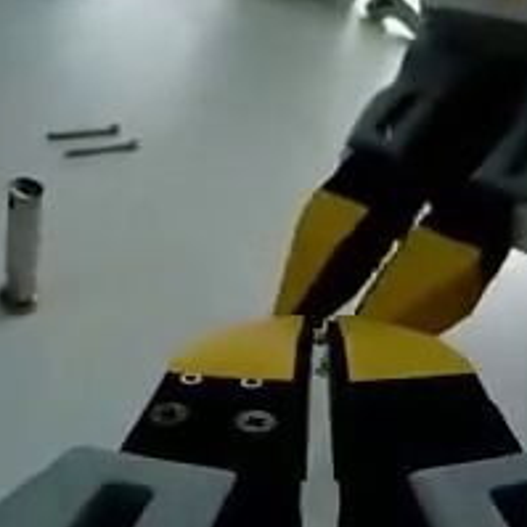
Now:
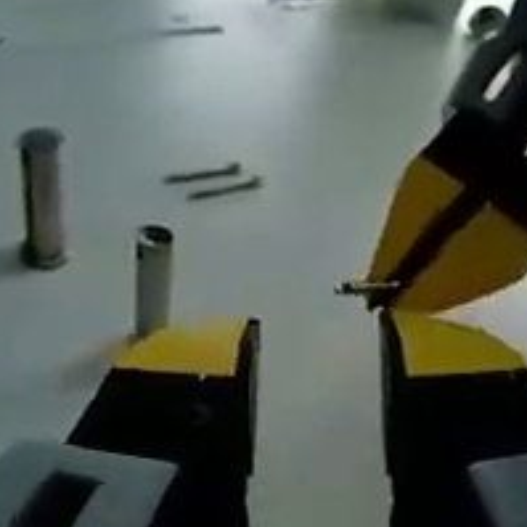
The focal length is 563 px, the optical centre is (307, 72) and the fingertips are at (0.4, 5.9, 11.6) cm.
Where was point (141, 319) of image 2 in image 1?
[10, 271]
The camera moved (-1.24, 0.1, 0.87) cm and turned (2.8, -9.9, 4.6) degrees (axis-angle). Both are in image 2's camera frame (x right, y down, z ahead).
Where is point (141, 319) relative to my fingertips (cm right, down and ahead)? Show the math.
In image 1: (10, 271)
Lens distortion: too large to triangulate
Depth by eye ~ 19.8 cm
Right of the camera ~ -6.5 cm
Down from the camera ~ 9.6 cm
From the fingertips = (right, down, depth) - fingertips = (-6.5, 9.6, 19.8) - (0.4, 5.9, 11.6) = (-6.9, 3.7, 8.2) cm
If I closed now, would that point be between the fingertips? no
